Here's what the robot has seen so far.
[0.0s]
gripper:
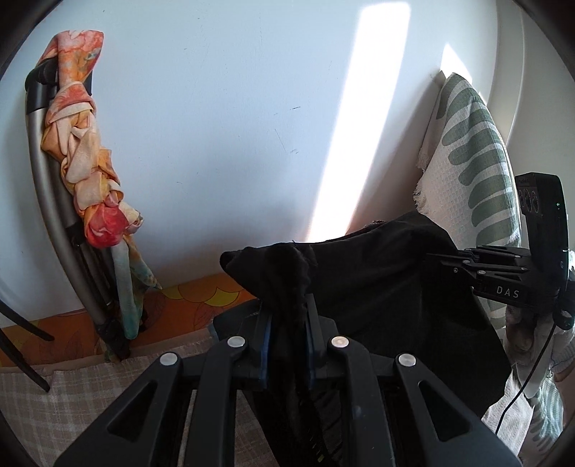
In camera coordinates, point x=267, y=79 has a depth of 17.9 centimeters.
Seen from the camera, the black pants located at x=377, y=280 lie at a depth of 16.9 centimeters.
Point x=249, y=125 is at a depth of 20.7 centimeters.
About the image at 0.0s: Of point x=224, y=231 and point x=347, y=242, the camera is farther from point x=224, y=231.
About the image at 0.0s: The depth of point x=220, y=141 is 20.3 centimeters.
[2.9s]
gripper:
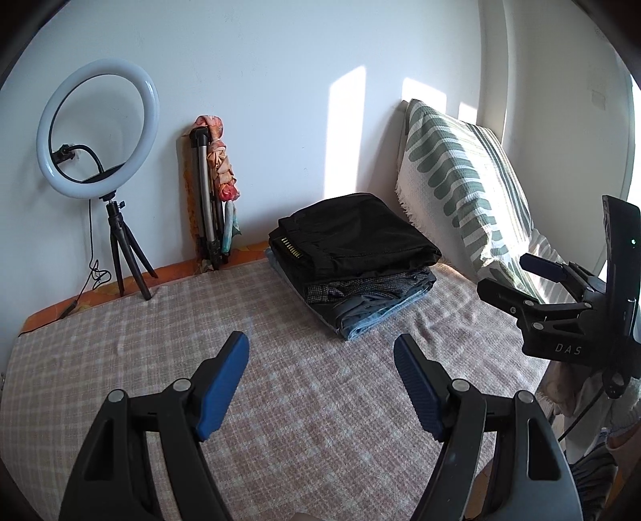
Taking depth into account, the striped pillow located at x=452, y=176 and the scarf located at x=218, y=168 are 57.0 centimeters apart.
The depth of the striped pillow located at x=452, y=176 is 55.5 centimeters.
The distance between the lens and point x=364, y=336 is 38.7 centimeters.
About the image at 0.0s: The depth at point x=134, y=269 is 17.8 centimeters.
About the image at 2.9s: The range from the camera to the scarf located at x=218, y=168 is 41.7 centimeters.
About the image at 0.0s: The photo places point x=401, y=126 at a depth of 32.0 centimeters.
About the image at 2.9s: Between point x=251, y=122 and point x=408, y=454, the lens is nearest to point x=408, y=454.
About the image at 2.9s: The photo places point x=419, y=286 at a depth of 41.3 centimeters.
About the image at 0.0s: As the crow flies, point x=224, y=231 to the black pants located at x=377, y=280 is 19.9 centimeters.
